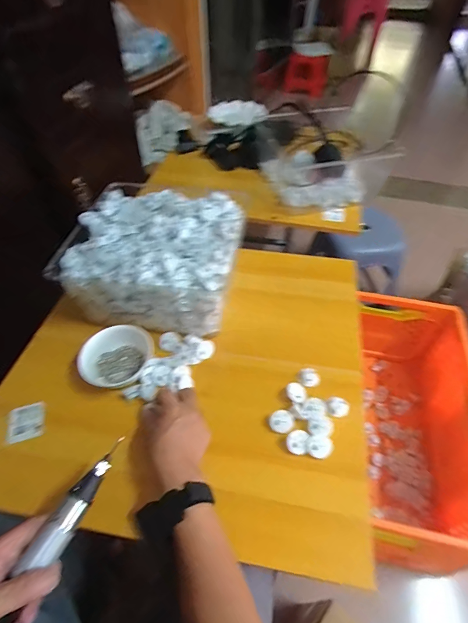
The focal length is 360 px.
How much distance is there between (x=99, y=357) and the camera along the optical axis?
0.605 meters

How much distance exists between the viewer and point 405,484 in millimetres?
907

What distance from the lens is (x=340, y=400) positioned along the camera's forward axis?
0.560 m

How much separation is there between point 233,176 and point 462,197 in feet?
4.915

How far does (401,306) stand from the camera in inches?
39.63

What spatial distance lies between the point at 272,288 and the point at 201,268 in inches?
7.09

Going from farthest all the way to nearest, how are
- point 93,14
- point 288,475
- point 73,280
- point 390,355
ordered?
point 390,355 > point 93,14 > point 73,280 > point 288,475

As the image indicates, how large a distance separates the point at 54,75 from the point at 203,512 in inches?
27.01

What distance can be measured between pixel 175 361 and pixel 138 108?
1.304 meters

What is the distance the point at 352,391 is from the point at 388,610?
54.0 cm

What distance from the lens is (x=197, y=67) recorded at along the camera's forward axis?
5.289 feet

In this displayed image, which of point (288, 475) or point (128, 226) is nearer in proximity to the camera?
point (288, 475)

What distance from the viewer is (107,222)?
66.8 cm

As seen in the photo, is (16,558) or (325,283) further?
(325,283)

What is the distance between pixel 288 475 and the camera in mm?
512

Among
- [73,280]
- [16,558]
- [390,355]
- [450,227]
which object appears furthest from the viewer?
[450,227]

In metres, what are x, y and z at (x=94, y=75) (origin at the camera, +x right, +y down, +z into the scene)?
(-0.286, -0.485, 0.731)

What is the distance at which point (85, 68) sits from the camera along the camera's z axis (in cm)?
68.3

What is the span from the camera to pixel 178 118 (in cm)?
169.1

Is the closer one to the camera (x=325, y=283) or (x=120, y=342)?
(x=120, y=342)

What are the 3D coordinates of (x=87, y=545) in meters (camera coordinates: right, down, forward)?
(-0.261, 0.419, 0.634)

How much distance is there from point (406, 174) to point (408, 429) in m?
1.577

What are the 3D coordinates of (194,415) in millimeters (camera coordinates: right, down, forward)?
(-56, 145, 498)
